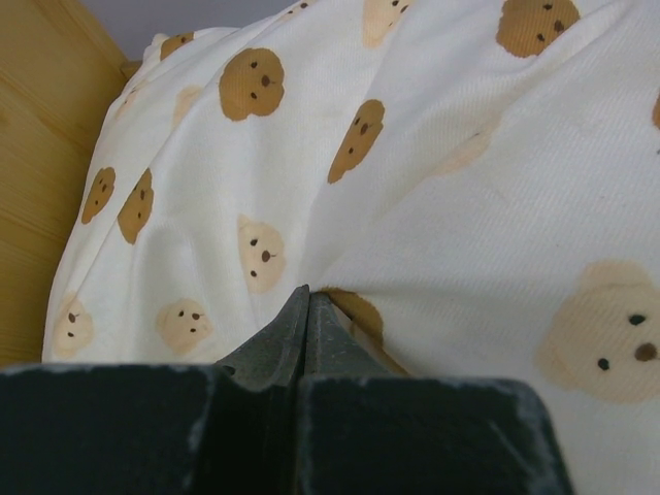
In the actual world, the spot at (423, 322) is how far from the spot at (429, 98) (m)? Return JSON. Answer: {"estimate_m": 0.097}
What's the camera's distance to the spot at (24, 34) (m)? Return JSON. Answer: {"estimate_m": 0.287}
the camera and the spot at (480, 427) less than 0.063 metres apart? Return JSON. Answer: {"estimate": true}
